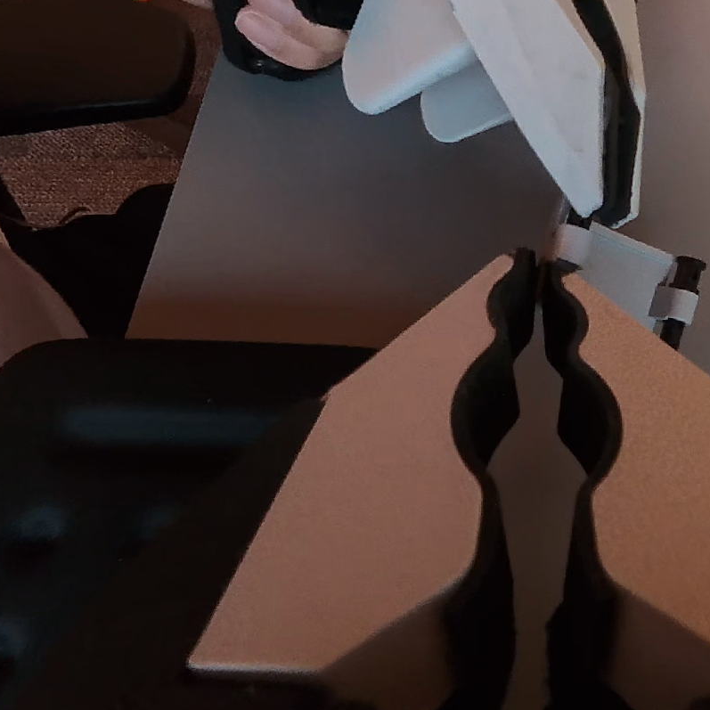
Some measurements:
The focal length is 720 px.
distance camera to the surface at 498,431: 10.7 cm
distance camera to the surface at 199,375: 17.7 cm
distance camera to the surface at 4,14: 41.1 cm
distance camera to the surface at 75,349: 19.0 cm
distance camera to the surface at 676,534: 7.1 cm
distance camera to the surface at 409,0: 15.3 cm
